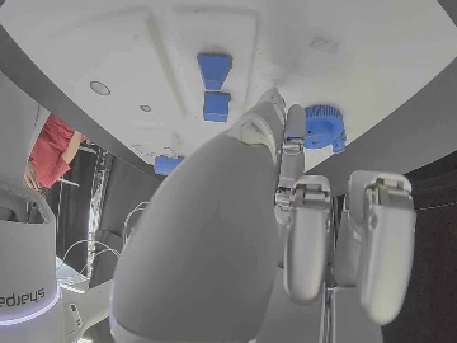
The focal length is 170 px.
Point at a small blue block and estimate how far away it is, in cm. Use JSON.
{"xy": [216, 108], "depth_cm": 14.5}
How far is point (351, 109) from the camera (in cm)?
15.4
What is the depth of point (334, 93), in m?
0.140
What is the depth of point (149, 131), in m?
0.241
